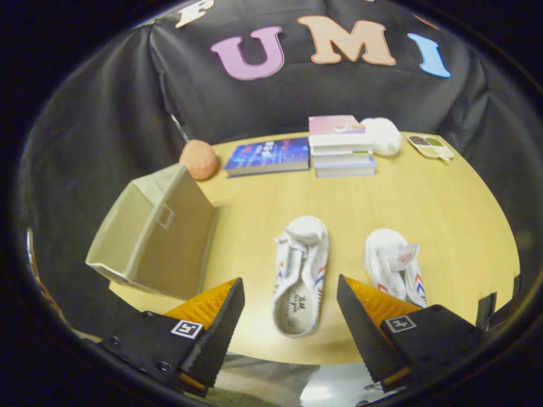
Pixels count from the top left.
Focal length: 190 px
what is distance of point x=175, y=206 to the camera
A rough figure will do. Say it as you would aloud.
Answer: two hundred ninety-eight millimetres
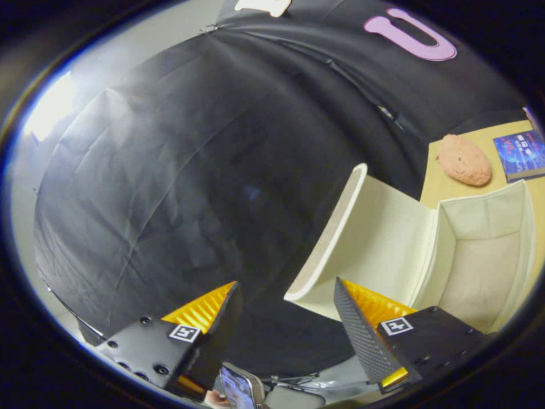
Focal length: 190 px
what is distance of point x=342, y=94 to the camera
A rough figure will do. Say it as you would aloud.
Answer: five hundred fifty-one millimetres
